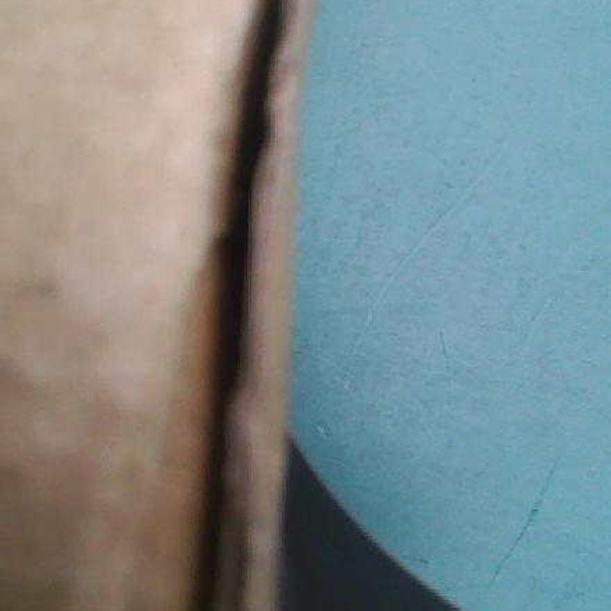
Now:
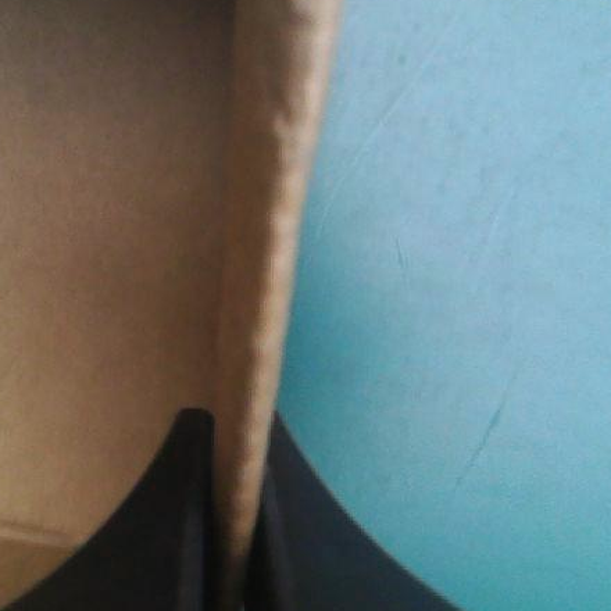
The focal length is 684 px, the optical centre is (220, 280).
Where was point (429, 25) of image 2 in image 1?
[476, 161]
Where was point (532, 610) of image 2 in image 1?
out of view
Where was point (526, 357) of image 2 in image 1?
[563, 455]
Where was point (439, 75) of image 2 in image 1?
[484, 200]
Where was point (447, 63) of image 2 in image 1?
[491, 191]
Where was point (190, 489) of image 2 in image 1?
on the gripper
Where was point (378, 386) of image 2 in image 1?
[422, 468]
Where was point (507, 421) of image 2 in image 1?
[545, 517]
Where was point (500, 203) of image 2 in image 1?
[537, 310]
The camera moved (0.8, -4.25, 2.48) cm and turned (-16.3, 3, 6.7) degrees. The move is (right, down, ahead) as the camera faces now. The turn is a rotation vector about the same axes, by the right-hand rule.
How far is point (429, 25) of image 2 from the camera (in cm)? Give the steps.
Match in image 1: (476, 161)
Lens distortion: small
Corrected for the turn = (476, 161) rotated by (16.3, -3, -6.7) degrees = (431, -82)
Disparity in y = -82 − 25 = -107 px
Pixels from centre = -82 − 280 = -362 px
Depth = (focal length × move down − pixels from centre × move ahead) / disparity = (684 × (-4.25) − (-362) × 2.48) / (-107) = (-2907 − (-897.76)) / (-107) = -2009.24 / (-107) = 18.8 cm
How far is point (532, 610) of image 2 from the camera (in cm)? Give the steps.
Match in image 1: out of view, so can't triangulate
Depth ≈ 20.7 cm
